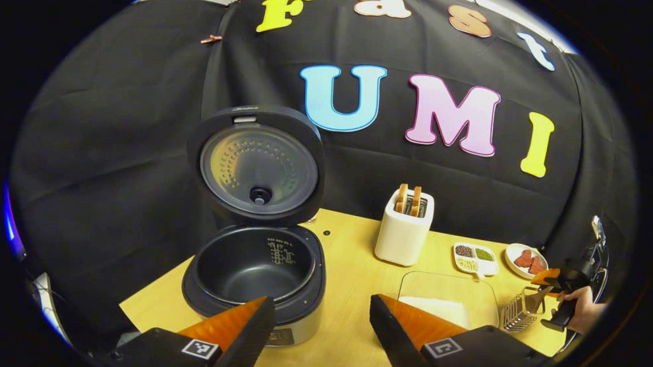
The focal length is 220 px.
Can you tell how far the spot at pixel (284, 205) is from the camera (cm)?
around 38.2 centimeters
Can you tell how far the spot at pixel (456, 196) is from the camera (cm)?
around 69.9 centimeters
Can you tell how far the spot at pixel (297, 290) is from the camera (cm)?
around 24.4 centimeters
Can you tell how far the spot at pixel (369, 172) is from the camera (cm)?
around 78.3 centimeters
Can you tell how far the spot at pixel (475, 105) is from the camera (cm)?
around 57.9 centimeters
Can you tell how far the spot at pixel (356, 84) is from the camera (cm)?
around 69.4 centimeters
